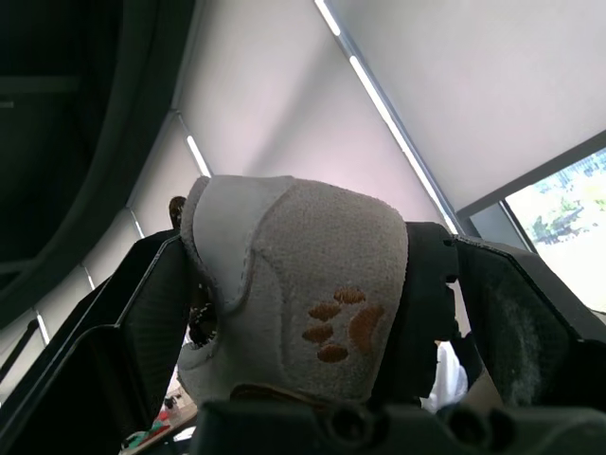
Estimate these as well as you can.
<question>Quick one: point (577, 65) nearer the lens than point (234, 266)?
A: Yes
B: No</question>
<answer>B</answer>
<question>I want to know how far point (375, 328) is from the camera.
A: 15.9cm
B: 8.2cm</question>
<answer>B</answer>
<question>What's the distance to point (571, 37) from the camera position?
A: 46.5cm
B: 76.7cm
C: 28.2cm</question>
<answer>B</answer>
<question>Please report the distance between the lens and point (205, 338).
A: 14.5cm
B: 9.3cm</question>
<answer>B</answer>
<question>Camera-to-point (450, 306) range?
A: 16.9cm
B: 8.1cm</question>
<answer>B</answer>
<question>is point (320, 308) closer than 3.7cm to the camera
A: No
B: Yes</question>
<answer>A</answer>
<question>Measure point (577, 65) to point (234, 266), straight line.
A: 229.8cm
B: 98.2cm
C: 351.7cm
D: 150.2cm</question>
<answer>B</answer>
